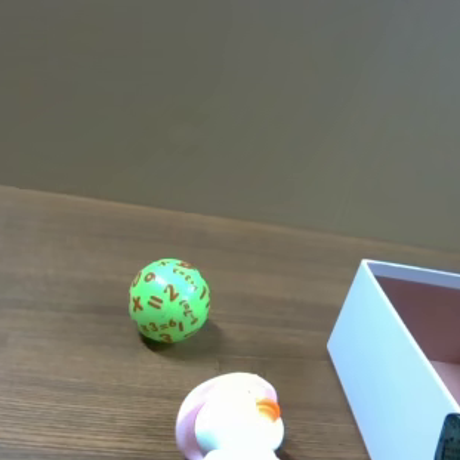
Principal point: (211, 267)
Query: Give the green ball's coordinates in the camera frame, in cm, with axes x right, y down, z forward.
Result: -2.9, 2.1, 35.2
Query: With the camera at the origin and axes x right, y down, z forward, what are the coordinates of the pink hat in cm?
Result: 1.8, 6.9, 29.7
